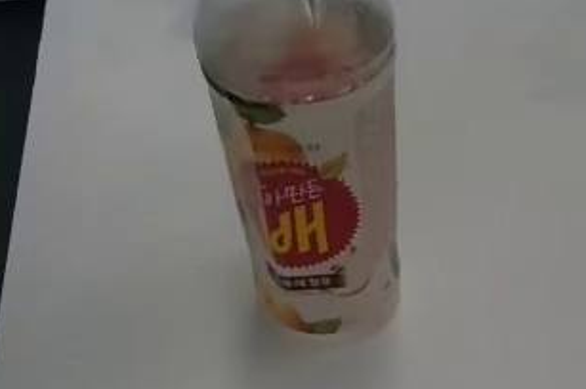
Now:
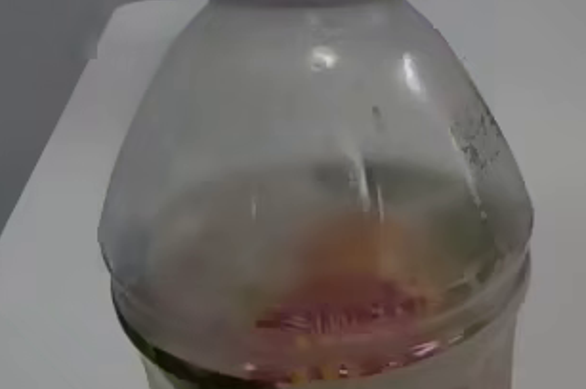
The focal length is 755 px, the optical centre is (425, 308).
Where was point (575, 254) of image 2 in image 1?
[493, 28]
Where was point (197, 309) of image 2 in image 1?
[244, 73]
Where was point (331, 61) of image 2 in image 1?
out of view
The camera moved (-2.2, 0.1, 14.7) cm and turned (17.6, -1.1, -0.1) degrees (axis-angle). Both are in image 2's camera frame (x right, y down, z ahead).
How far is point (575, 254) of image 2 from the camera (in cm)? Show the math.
Match in image 1: (493, 28)
Lens distortion: small
Without the rotation = (493, 28) rotated by (-17.6, 1.1, 0.1) degrees = (503, 272)
Disparity in x = 503 - 575 = -72 px
Pixels from centre = 503 - 425 = 78 px
Depth = (focal length * move right - pixels from centre * move ahead) / disparity = (755 * (-2.2) - 78 * 14.7) / (-72) = (-1661 - 1146.6) / (-72) = -2807.6 / (-72) = 39.0 cm
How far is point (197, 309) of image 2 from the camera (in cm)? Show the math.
Match in image 1: (244, 73)
Lens distortion: small
Without the rotation = (244, 73) rotated by (-17.6, 1.1, 0.1) degrees = (267, 312)
Disparity in x = 267 - 197 = 70 px
Pixels from centre = 267 - 425 = -158 px
Depth = (focal length * move right - pixels from centre * move ahead) / disparity = (755 * (-2.2) - (-158) * 14.7) / 70 = (-1661 - (-2322.6)) / 70 = 661.6 / 70 = 9.5 cm
